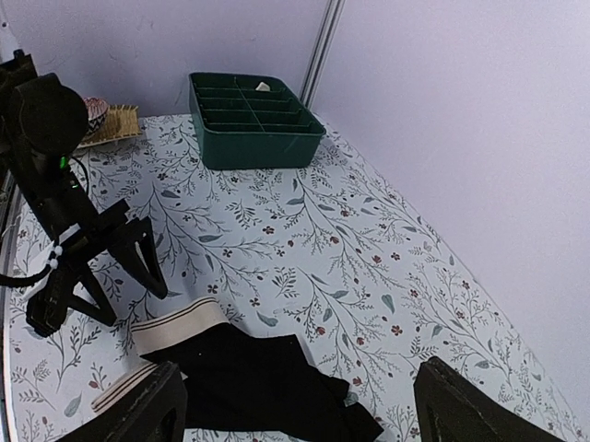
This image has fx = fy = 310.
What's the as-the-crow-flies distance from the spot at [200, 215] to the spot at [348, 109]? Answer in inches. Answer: 18.9 in.
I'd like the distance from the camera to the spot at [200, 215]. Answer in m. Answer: 0.457 m.
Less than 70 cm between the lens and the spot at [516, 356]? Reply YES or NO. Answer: YES.
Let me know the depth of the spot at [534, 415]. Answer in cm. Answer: 31.7 cm.
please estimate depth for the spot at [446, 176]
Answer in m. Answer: 0.545 m.
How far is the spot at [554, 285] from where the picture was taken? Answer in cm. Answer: 37.9 cm.
